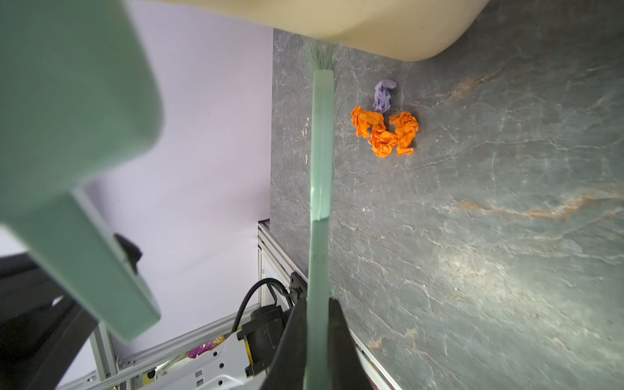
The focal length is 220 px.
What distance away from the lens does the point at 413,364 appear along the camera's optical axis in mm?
269

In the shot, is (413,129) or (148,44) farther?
(148,44)

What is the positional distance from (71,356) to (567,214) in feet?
0.946

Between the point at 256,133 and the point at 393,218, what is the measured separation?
0.444 m

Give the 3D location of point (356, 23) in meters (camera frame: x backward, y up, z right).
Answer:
(-0.138, 0.098, 0.026)

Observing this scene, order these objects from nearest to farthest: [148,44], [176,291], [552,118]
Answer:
[552,118] → [148,44] → [176,291]

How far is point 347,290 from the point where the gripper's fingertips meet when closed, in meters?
0.293

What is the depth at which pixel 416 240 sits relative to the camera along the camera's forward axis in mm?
249

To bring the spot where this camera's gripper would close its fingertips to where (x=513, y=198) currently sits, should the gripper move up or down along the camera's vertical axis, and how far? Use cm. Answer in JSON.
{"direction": "up", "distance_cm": 4.2}

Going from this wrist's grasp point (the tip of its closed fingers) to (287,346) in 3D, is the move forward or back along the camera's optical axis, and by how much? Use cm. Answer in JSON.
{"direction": "back", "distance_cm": 2.7}

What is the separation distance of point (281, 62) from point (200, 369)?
1.698ft

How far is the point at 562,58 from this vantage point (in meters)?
0.147

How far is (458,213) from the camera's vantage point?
0.688 ft

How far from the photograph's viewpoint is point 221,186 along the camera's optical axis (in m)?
0.586

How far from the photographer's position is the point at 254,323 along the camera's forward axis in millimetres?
348

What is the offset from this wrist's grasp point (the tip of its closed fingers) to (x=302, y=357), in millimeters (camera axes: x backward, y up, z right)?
(29, 3, -3)

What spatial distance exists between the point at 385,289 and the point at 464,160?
0.182m

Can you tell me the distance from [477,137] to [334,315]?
19.3 cm

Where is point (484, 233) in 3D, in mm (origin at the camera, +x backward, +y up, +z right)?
(-194, -38, 149)

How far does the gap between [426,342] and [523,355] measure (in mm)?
92

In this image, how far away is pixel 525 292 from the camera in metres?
0.176

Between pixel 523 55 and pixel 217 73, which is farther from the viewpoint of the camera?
pixel 217 73

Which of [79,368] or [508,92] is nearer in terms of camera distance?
[508,92]

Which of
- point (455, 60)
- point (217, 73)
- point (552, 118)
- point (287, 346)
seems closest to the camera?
point (287, 346)

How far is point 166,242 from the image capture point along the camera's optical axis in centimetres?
55.3

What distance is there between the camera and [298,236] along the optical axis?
0.481 m

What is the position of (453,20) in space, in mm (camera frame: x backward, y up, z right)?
(-168, 120, 105)
